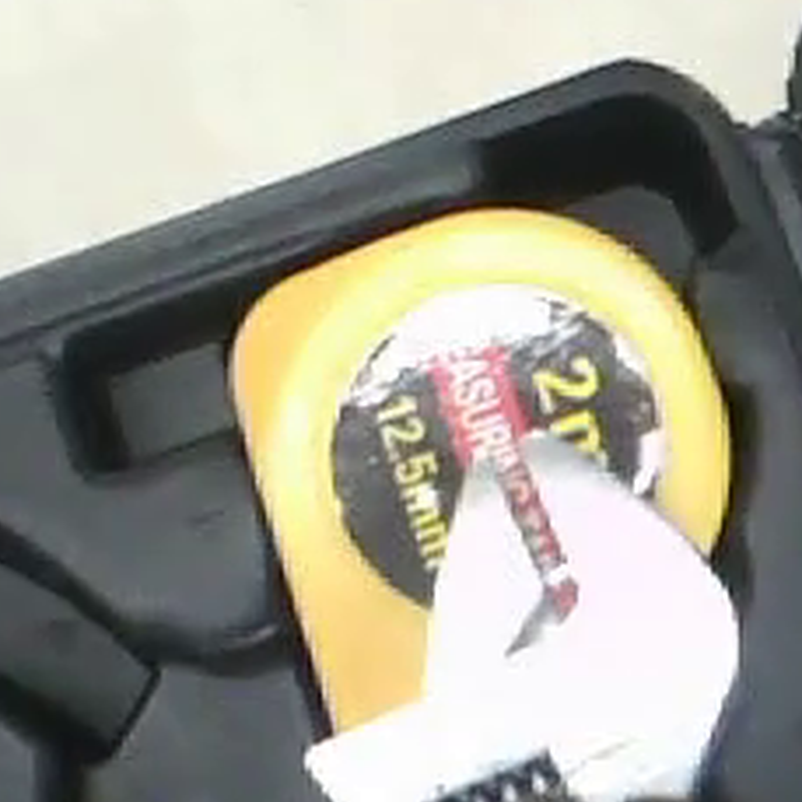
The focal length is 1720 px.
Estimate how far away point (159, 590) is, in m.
0.221
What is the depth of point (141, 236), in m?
0.226
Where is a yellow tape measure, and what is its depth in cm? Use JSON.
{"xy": [457, 337], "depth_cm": 22.0}
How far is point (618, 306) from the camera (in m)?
0.219
